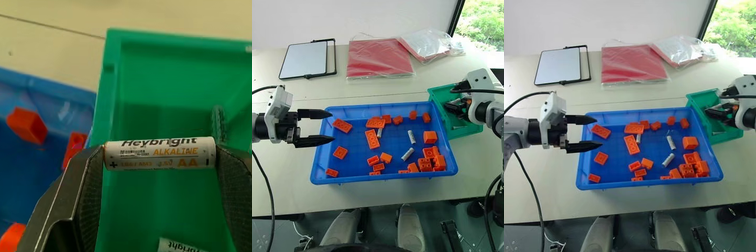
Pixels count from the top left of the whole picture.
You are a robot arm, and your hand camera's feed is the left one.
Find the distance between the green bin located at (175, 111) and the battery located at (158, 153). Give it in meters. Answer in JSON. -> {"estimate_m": 0.121}
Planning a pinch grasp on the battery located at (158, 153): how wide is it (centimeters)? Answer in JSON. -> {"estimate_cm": 1.3}
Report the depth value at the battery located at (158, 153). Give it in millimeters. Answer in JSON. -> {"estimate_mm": 97}
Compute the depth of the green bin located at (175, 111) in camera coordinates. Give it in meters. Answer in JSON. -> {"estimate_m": 0.210}
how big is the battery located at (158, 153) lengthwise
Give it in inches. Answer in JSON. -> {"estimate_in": 1.8}
